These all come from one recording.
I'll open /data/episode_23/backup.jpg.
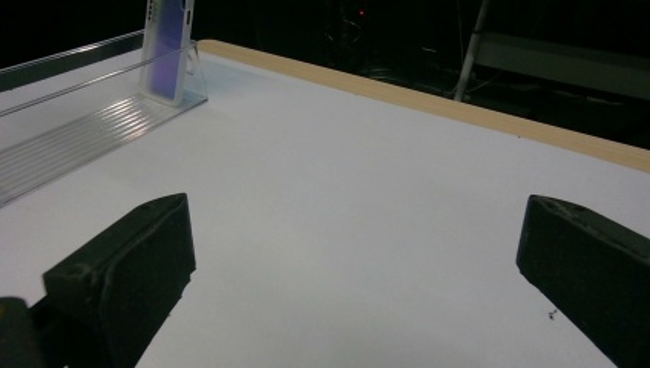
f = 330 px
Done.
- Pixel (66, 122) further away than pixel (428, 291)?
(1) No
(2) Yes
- 2
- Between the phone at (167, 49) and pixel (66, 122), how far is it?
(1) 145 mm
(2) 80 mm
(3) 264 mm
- 1
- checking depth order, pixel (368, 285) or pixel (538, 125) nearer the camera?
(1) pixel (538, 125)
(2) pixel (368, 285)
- 2
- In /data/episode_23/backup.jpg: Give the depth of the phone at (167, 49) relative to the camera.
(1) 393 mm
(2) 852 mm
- 1
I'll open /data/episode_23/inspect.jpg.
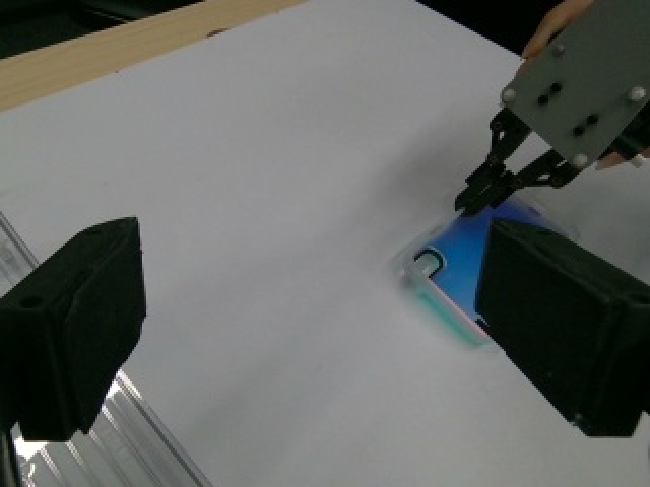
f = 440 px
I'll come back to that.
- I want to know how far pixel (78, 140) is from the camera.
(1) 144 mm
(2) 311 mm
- 2
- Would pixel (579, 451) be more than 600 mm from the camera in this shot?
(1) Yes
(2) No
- 2
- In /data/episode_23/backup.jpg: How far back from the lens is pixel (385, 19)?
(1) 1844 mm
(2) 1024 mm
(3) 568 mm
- 1
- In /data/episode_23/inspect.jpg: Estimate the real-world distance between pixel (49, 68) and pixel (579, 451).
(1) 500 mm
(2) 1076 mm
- 1
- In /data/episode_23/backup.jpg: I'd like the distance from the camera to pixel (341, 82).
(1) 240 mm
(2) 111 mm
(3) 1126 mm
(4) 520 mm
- 4
